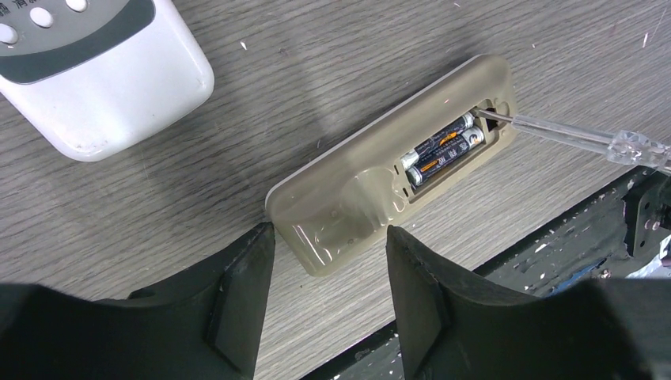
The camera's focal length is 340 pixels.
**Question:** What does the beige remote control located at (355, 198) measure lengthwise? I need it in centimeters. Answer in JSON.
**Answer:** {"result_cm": 13}

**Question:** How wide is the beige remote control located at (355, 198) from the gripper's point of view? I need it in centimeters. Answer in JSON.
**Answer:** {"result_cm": 5}

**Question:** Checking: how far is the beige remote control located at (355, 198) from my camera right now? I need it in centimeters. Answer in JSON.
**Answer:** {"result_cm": 14}

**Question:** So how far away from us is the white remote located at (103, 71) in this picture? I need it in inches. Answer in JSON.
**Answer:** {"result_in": 4}

